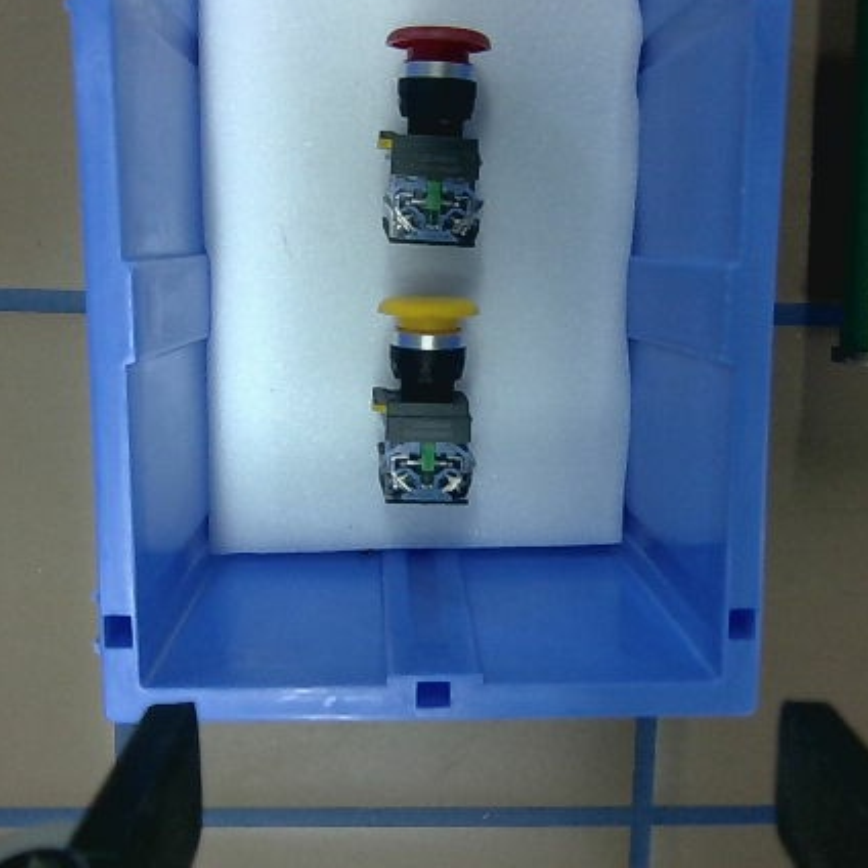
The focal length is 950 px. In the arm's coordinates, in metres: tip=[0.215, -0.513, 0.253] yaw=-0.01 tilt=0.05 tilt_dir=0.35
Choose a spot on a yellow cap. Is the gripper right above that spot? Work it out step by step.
Yellow cap: pixel (420, 314)
Spot straight below the gripper: (434, 480)
Gap right in the image: about -0.005 m
Gap up in the image: about 0.064 m
Image right, in the arm's axes = (cos(yaw), sin(yaw)) = (cos(-0.01), sin(-0.01)) = (1.000, -0.010)
Image up, in the arm's axes = (-sin(yaw), cos(yaw)) = (0.010, 1.000)
Move = gap right * image right + gap up * image up = -0.005 * (1.000, -0.010) + 0.064 * (0.010, 1.000) = (-0.004, 0.064) m
Goal = tip + move = (0.215, -0.513) + (-0.004, 0.064) = (0.211, -0.449) m
Distance to move = sqrt((-0.004)^2 + 0.064^2) = 0.064 m
Lined up (within 0.02 m)? 0.064 >= 0.02, so no
